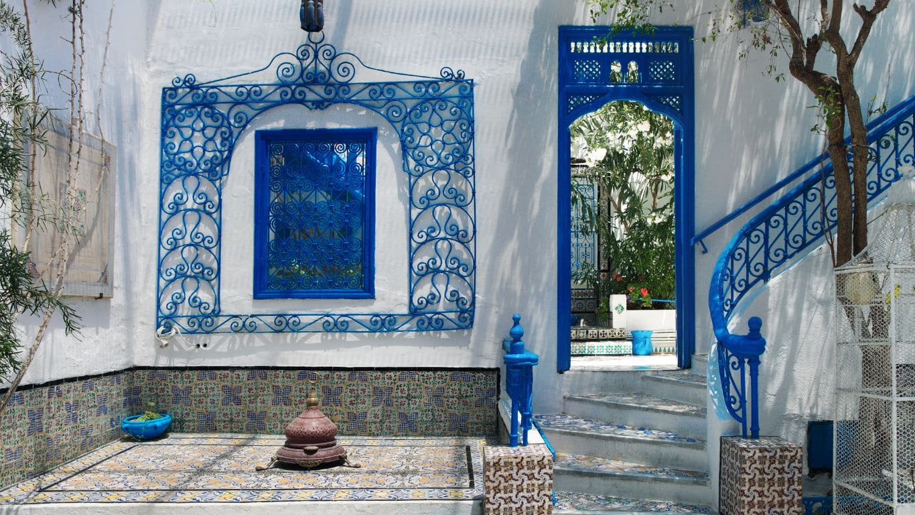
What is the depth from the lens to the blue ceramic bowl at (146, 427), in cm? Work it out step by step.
Edges: (120, 427), (170, 425)
Real size across the view ≈ 37.5 cm
Size in pixels = √((170 - 120)² + (427 - 425)²) = 50 px
Focal length ≈ 800 px
Distance = focal length · real size / size in pixels = 800 · 37.5 / 50 = 600.0 cm
